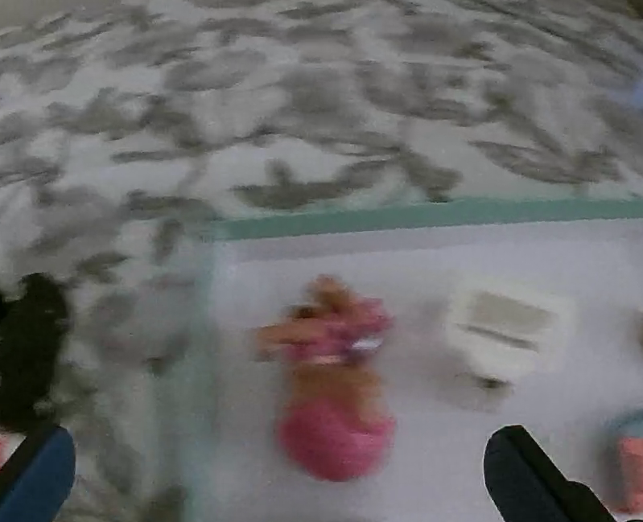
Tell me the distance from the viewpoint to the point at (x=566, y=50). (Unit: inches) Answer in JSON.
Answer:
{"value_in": 13.2}
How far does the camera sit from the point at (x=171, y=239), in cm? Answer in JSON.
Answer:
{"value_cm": 24.7}
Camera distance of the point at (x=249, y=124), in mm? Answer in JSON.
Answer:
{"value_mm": 285}
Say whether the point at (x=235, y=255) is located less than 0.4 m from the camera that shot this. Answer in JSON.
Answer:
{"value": true}
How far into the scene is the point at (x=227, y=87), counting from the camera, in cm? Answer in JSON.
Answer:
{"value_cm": 30.7}
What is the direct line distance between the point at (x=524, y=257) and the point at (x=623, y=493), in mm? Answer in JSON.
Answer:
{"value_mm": 122}
